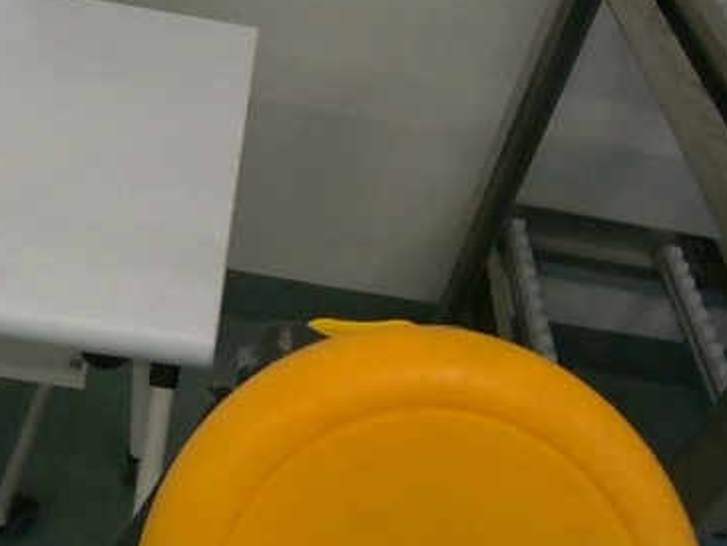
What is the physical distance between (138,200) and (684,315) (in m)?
1.006

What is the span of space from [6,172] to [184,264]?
15.1cm

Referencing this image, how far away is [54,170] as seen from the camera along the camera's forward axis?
55.7 cm

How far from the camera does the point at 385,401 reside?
0.064 m

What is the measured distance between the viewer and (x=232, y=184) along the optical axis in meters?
0.595

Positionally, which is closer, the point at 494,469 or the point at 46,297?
the point at 494,469

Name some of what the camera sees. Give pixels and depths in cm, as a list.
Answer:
- round yellow-capped button [421, 529]: 6.1 cm

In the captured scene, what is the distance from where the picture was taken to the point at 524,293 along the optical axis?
4.155 ft

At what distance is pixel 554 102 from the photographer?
3.561 feet

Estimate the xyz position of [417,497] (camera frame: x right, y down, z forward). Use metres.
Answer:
(0.004, 0.017, 0.061)

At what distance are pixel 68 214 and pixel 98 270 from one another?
59mm

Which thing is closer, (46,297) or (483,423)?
(483,423)

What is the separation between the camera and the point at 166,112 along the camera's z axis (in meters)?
0.654

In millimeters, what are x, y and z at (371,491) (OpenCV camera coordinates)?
(0, 17, 64)

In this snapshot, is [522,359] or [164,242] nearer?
[522,359]

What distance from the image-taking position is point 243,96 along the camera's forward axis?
70.6 cm

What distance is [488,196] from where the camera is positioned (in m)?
1.178
